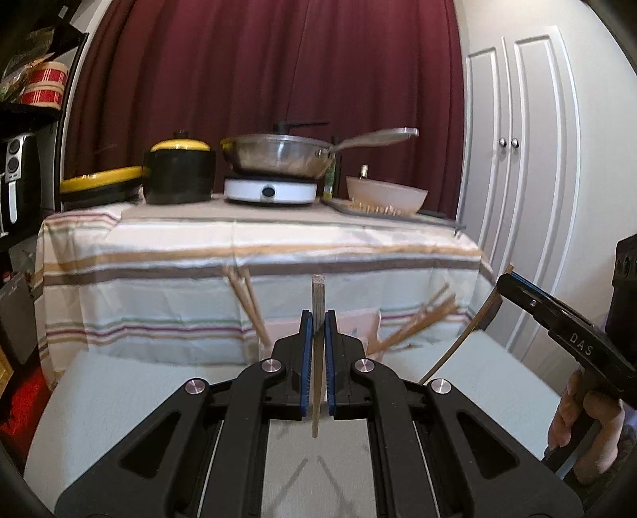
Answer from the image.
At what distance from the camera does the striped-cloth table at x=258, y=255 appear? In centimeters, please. about 44.5cm
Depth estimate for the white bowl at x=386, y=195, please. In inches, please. about 22.0in
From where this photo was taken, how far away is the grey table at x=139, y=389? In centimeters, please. about 28.3cm
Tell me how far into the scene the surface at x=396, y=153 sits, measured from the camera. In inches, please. about 38.6in
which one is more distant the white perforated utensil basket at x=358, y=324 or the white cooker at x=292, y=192 the white cooker
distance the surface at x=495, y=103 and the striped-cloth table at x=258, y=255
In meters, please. about 1.156m
